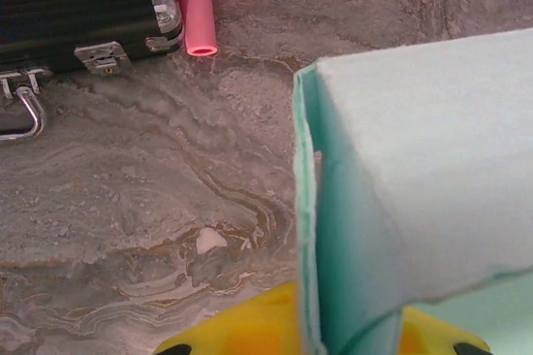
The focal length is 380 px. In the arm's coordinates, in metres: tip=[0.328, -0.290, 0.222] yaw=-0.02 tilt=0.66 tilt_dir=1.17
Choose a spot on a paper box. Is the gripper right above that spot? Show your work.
Paper box: at (465, 172)
Where the gripper would land: (245, 249)
Offset right in the picture ~ 0.019 m
Offset up in the picture ~ 0.030 m
Picture right, in the arm's axes = (cos(yaw), sin(yaw)) = (cos(-0.02), sin(-0.02)) = (1.000, -0.020)
Picture up, in the arm's axes = (-sin(yaw), cos(yaw)) = (0.020, 1.000)
Move = offset right * picture right + offset up * picture up = 0.019 * (1.000, -0.020) + 0.030 * (0.020, 1.000) = (0.020, 0.030) m
Target = tip + move = (0.328, -0.290) + (0.020, 0.030) = (0.348, -0.260) m
Distance to move = sqrt(0.020**2 + 0.030**2) = 0.036 m
Lined up (within 0.02 m)? 0.036 >= 0.02, so no
